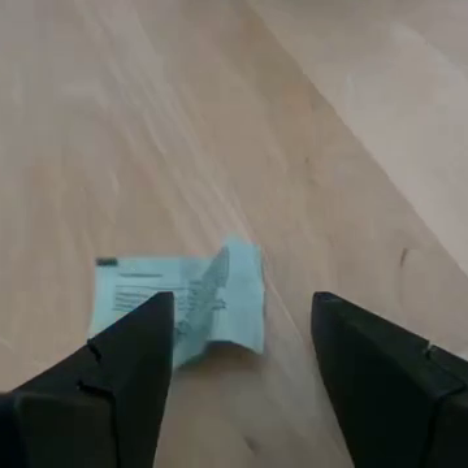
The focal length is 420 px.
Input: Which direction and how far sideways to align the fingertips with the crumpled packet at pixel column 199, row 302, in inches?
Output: Something like 0.4 inches left.
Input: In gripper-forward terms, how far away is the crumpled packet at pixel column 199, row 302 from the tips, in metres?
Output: 0.007 metres more.
